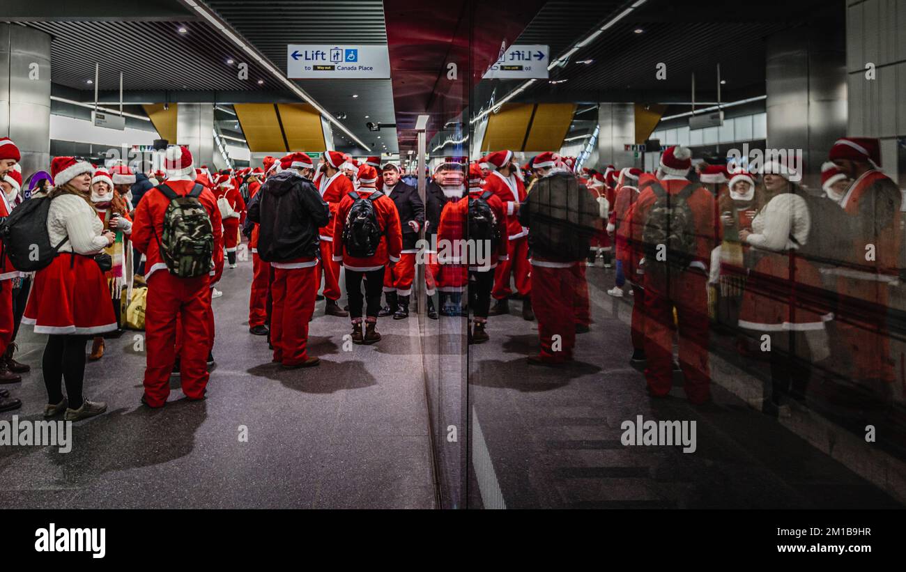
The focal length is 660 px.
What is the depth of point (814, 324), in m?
1.451
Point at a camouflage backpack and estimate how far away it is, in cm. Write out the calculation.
Location: (186, 235)
Edges: (182, 196), (191, 277)
Size in the image = √((191 − 182)² + (277 − 196)²) = 81 px
Physical size ≈ 54.7 cm
Depth = focal length × physical size / size in the image = 660 × 54.7 / 81 = 445.7 cm
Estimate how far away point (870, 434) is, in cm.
133.7
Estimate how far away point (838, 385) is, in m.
1.405
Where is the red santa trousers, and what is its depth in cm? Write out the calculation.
Location: (163, 334)
Edges: (162, 405), (181, 278)
Size in the image = √((181 − 162)² + (405 − 278)²) = 128 px
Physical size ≈ 89.3 cm
Depth = focal length × physical size / size in the image = 660 × 89.3 / 128 = 460.5 cm
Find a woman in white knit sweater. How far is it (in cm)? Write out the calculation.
Location: (71, 289)
Edges: (67, 419), (74, 158)
Size in the image = √((74 − 67)² + (419 − 158)²) = 261 px
Physical size ≈ 167.3 cm
Depth = focal length × physical size / size in the image = 660 × 167.3 / 261 = 423.1 cm
